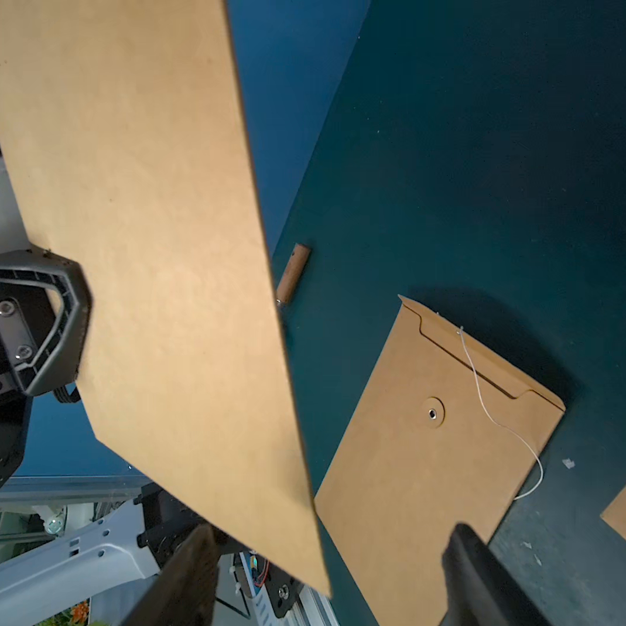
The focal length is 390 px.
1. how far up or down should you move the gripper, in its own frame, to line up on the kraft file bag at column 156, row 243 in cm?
Move 6.0 centimetres up.
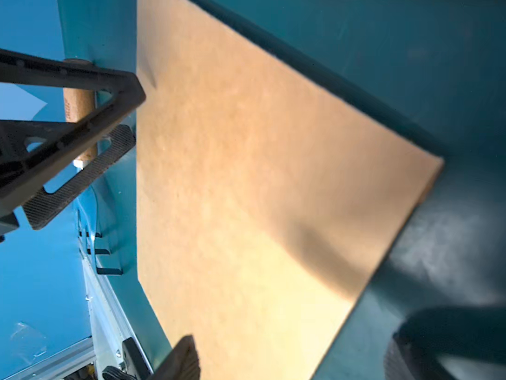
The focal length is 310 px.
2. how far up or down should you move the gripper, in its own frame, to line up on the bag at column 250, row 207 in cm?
Move 1.7 centimetres up.
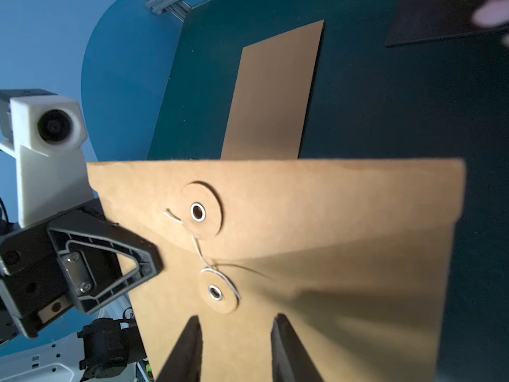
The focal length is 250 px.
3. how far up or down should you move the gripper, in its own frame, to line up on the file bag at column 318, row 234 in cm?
Move 3.9 centimetres up.
